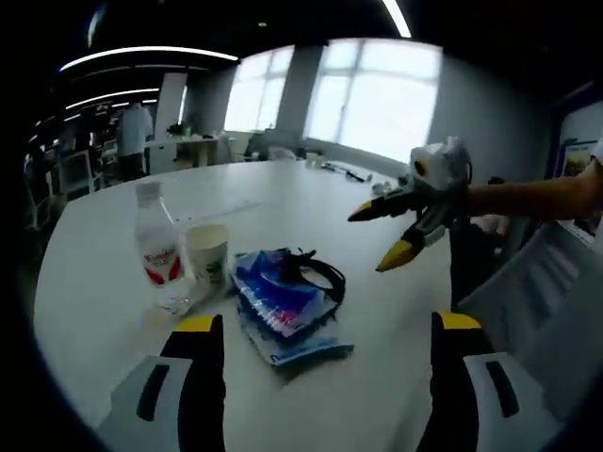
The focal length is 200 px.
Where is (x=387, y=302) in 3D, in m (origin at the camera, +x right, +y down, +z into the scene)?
(0.114, 0.122, 0.317)

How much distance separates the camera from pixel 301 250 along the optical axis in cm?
41.2

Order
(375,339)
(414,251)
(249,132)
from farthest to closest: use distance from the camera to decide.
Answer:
1. (249,132)
2. (375,339)
3. (414,251)

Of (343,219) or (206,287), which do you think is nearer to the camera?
(206,287)

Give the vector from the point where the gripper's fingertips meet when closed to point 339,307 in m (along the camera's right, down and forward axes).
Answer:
(0.030, 0.065, 0.167)

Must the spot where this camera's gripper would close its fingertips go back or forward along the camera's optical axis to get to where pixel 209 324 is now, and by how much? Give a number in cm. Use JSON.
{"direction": "back", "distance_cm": 4.0}

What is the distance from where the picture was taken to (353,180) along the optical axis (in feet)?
4.100

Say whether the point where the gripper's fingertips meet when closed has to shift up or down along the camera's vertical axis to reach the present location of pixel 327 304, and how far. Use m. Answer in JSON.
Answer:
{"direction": "down", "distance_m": 0.043}

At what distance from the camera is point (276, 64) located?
8.464ft

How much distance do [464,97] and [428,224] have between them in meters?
2.498

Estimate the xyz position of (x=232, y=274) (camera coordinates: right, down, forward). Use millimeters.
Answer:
(-128, 61, 263)

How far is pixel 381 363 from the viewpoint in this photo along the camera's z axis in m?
0.210

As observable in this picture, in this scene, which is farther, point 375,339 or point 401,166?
point 401,166

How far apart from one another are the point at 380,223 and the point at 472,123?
2.123m

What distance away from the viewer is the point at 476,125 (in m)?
1.499

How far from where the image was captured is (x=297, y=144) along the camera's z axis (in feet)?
8.802

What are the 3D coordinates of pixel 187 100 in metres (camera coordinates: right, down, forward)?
(-3.880, -3.809, 3.807)

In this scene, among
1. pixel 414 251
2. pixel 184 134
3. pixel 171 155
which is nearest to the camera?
pixel 414 251

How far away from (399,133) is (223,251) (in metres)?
2.453

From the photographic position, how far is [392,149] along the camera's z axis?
2192 mm

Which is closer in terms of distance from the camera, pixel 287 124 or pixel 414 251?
pixel 414 251

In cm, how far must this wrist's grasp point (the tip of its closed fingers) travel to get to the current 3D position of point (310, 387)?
12.7

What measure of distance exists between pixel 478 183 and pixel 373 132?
1.434 metres

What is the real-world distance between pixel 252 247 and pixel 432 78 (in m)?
2.668

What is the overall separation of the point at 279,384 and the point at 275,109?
142.26 inches

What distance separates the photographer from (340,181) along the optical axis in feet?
3.656

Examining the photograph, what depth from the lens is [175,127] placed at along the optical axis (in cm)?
224.4
